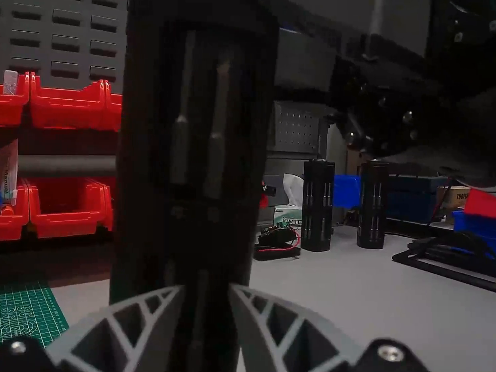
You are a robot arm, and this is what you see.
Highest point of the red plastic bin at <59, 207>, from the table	14.4 centimeters
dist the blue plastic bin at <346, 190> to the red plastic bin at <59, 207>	68.0 centimeters
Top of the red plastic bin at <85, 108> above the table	30.6 centimeters
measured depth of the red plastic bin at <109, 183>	61.2 centimeters
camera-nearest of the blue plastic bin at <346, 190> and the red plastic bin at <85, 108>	The red plastic bin
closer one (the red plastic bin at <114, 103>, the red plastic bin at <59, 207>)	The red plastic bin at <114, 103>
